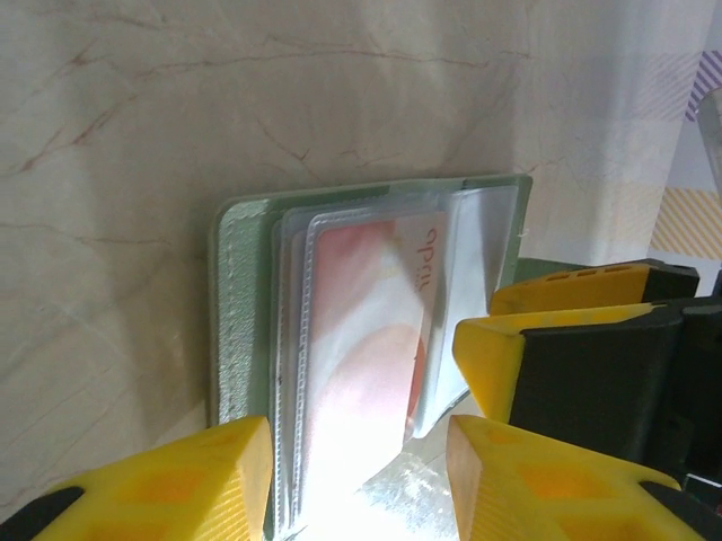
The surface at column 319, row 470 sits 12.5 centimetres from the camera.
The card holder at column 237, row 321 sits 9.8 centimetres from the camera.
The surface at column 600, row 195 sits 32.7 centimetres from the camera.
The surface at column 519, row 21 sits 17.3 centimetres from the camera.
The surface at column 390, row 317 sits 13.1 centimetres from the camera.
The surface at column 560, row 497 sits 6.2 centimetres from the camera.
